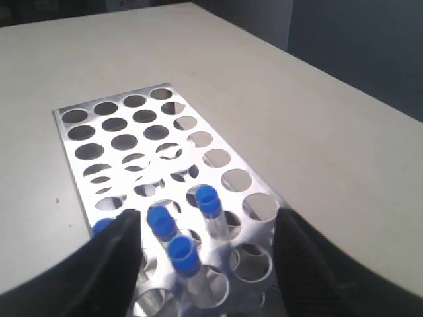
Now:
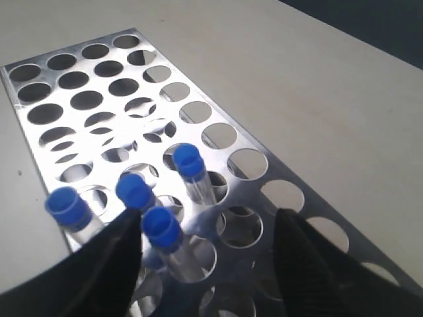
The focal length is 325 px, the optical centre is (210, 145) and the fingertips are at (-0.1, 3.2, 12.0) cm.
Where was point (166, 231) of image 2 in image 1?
[185, 257]
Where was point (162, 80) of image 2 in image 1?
[189, 129]
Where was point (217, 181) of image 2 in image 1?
[233, 221]
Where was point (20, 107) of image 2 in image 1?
[68, 145]
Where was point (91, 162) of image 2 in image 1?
[124, 195]
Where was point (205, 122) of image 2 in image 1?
[225, 167]
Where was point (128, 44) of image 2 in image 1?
[162, 96]
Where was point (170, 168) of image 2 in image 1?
[193, 205]
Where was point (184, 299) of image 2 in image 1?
out of view
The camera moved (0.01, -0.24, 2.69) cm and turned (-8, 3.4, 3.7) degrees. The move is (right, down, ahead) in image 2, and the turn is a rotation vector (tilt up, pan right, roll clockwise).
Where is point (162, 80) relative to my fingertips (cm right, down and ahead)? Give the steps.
Same point in image 1: (189, 129)
Lens distortion: small
Without the rotation = (189, 129) rotated by (8, -3.4, -3.7) degrees = (167, 85)
Parallax in x = 167 - 162 = 5 px, too small to triangulate
Depth ≈ 24.7 cm
Right of the camera = (x - centre x) · depth / focal length = (162 - 210) · 24.7 / 325 = -3.6 cm
Down from the camera = (y - centre y) · depth / focal length = (80 - 145) · 24.7 / 325 = -4.9 cm
Offset = (right, down, depth) - fingertips = (-3.6, -4.9, 24.7) - (-0.1, 3.2, 12.0) = (-3.5, -8.1, 12.7) cm
Would the fingertips close on that exact spot? no
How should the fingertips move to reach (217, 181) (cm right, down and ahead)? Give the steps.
Same point in image 1: (233, 221)
Lens distortion: small
Without the rotation = (233, 221) rotated by (8, -3.4, -3.7) degrees = (217, 173)
Parallax in y = 173 - 181 = -8 px, too small to triangulate
Depth ≈ 17.4 cm
Right of the camera = (x - centre x) · depth / focal length = (217 - 210) · 17.4 / 325 = 0.4 cm
Down from the camera = (y - centre y) · depth / focal length = (181 - 145) · 17.4 / 325 = 1.9 cm
Offset = (right, down, depth) - fingertips = (0.4, 1.9, 17.4) - (-0.1, 3.2, 12.0) = (0.5, -1.3, 5.4) cm
Would the fingertips close on that exact spot? no
